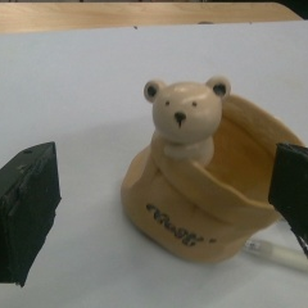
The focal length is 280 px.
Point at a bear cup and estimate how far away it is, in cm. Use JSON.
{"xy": [198, 205], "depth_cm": 12.9}
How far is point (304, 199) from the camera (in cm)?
8.3
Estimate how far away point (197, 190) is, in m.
0.124
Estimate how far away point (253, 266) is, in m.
0.181
